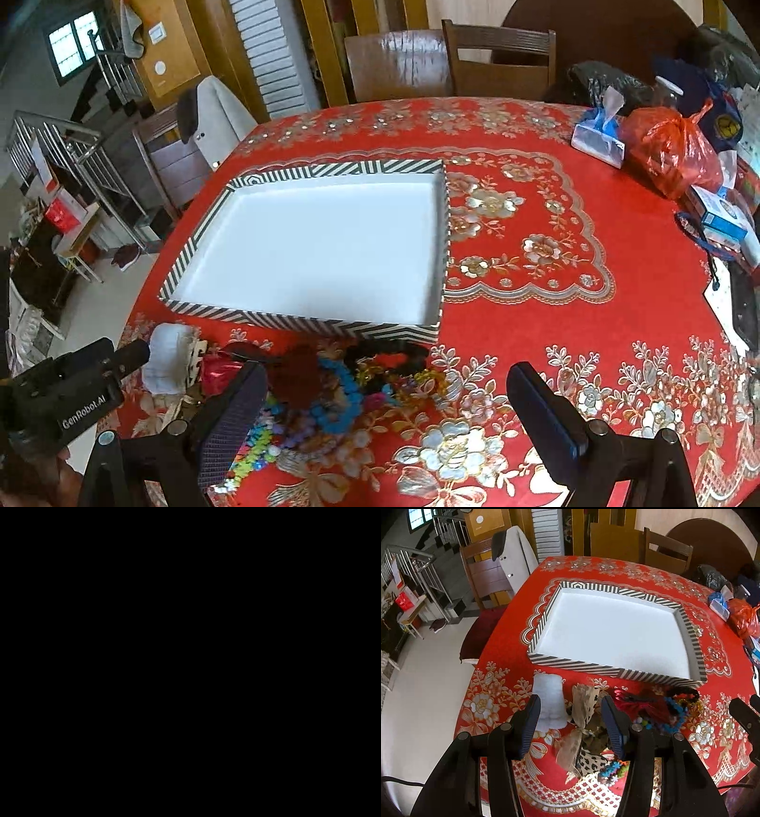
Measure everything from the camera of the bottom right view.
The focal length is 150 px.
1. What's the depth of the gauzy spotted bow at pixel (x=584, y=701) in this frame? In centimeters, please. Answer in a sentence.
Looking through the camera, the gauzy spotted bow at pixel (x=584, y=701) is about 18.5 cm away.
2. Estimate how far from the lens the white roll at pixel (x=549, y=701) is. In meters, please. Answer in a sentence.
The camera sees the white roll at pixel (x=549, y=701) at a depth of 0.187 m.
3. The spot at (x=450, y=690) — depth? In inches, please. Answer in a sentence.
Relative to the camera, the spot at (x=450, y=690) sits at a depth of 40.7 in.
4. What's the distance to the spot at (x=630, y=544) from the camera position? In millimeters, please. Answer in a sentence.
The camera is separated from the spot at (x=630, y=544) by 694 mm.
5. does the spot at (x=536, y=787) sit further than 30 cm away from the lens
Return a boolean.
False
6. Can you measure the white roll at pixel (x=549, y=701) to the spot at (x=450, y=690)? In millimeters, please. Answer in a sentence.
distance from the white roll at pixel (x=549, y=701) to the spot at (x=450, y=690) is roughly 1386 mm
